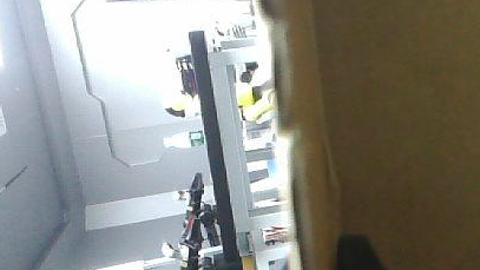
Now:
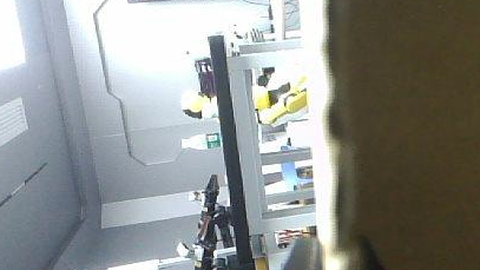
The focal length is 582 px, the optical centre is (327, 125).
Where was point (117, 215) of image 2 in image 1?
[100, 216]
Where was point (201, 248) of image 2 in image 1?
[186, 247]
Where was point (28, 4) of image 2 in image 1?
[4, 4]
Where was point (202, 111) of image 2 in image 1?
[185, 109]
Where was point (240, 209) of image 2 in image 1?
[225, 207]
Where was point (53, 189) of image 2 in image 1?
[34, 192]
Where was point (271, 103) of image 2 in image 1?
[255, 99]
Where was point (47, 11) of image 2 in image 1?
[24, 11]
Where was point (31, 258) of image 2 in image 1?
[13, 263]
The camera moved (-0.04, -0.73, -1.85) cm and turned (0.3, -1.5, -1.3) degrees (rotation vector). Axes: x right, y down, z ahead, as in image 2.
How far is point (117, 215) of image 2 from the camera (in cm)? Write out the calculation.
Match in image 1: (100, 216)
Lens distortion: small
Corrected for the turn = (100, 216) rotated by (-0.3, 1.5, 1.3) degrees = (115, 213)
Disparity in x = 115 - 117 = -2 px, too small to triangulate
Depth by eye ≈ 488.1 cm
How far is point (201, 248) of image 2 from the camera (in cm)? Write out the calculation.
Match in image 1: (186, 247)
Lens distortion: small
Corrected for the turn = (186, 247) rotated by (-0.3, 1.5, 1.3) degrees = (199, 246)
Disparity in x = 199 - 201 = -2 px, too small to triangulate
Depth by eye ≈ 205.1 cm
